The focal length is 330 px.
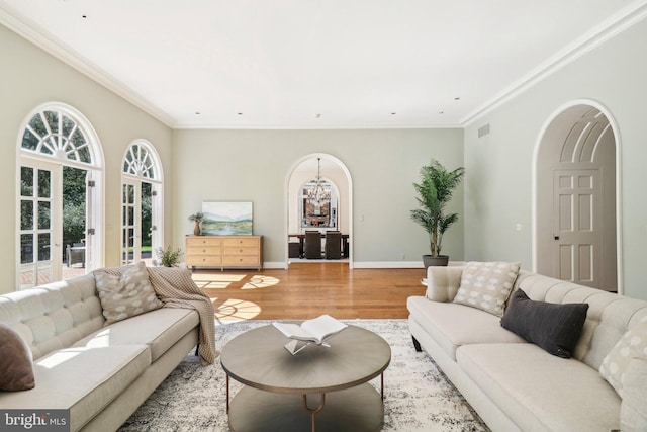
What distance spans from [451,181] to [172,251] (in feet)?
19.6

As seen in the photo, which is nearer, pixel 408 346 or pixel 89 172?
pixel 408 346

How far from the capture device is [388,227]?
7.18 meters

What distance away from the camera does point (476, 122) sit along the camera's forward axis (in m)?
6.55

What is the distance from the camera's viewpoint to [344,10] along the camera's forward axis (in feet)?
10.4

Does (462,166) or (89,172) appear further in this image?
(462,166)

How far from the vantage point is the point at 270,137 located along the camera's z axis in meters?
7.18

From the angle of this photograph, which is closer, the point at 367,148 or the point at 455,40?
the point at 455,40

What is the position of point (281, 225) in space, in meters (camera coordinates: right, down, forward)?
(-0.93, 0.20, 7.24)

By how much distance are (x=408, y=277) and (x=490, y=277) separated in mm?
3576

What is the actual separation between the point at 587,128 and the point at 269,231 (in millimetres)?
5787

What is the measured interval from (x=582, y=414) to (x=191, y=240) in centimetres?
674

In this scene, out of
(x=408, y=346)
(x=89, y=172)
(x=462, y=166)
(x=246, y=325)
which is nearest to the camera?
(x=408, y=346)

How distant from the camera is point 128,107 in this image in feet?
17.8

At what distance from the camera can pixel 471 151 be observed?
268 inches

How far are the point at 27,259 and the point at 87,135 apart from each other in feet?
6.11

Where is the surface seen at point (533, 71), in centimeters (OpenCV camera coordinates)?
(288, -198, 446)

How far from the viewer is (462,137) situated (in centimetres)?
718

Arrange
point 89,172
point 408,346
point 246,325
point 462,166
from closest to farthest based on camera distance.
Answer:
point 408,346 < point 246,325 < point 89,172 < point 462,166

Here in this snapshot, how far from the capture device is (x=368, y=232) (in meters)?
7.20

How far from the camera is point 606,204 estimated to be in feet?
15.4

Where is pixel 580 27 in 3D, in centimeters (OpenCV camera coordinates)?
(274, -201, 347)

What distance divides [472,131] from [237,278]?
5603 mm
